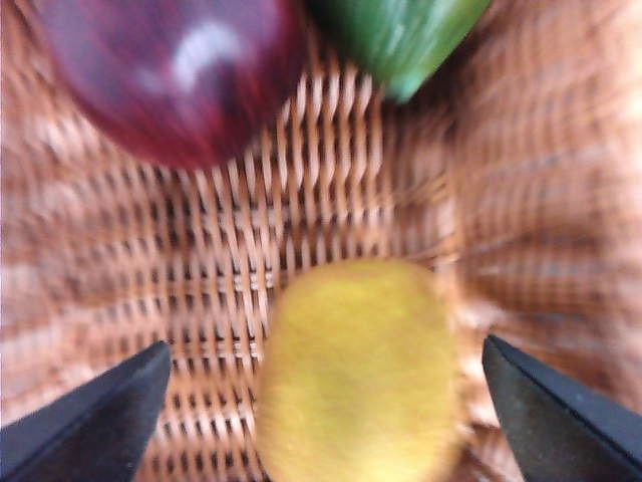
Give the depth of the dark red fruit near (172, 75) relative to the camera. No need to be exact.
0.10 m
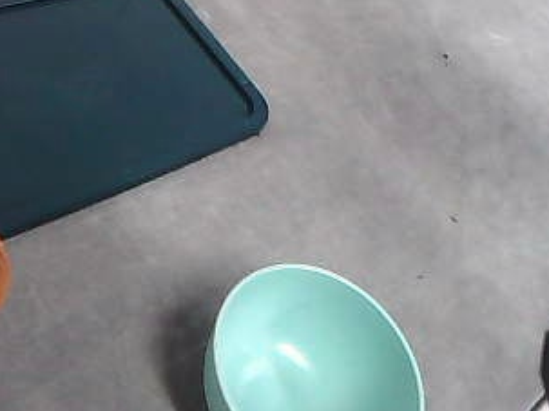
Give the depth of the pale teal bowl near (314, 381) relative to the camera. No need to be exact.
0.47 m
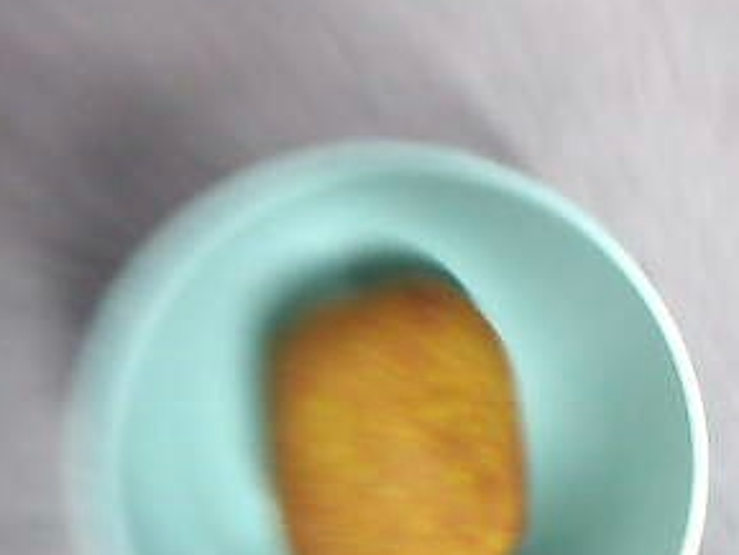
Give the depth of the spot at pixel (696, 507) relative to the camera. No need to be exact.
0.23 m
